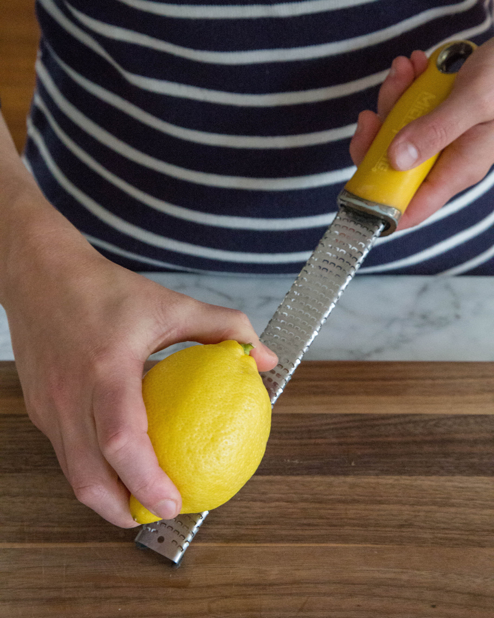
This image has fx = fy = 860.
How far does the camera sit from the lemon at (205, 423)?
Maybe 38.6 cm.
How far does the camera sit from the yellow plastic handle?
Maybe 48.8 cm.
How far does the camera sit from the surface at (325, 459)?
Maybe 47.9 cm.
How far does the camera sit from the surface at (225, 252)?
Maybe 58.5 cm.
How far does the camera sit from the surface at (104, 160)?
Maybe 57.6 cm.
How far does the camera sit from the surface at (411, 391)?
Maybe 51.3 cm.
